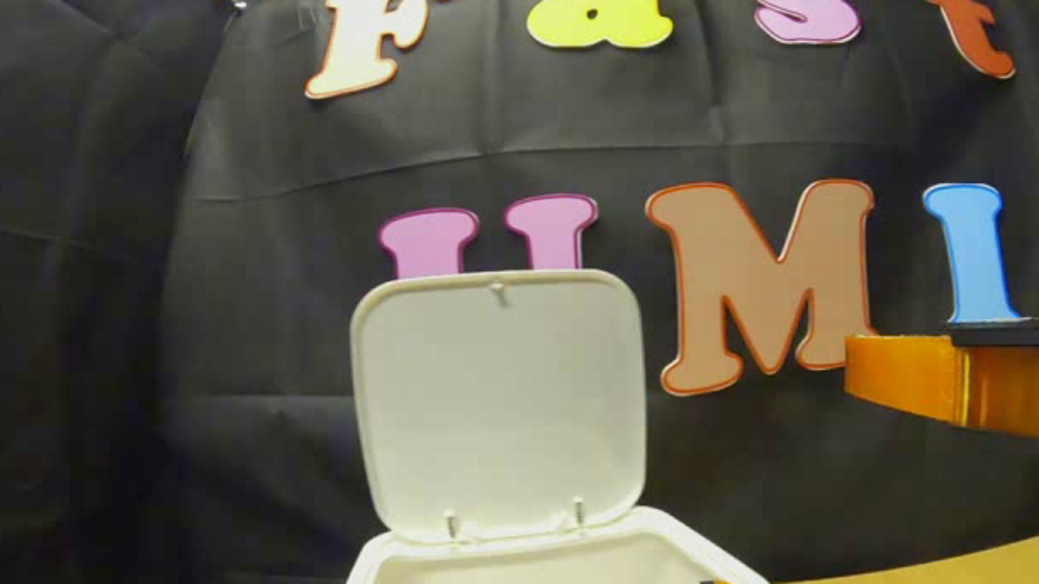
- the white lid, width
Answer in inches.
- It's about 7.4 inches across.
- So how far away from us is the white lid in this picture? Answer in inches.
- Depth: 13.3 inches.
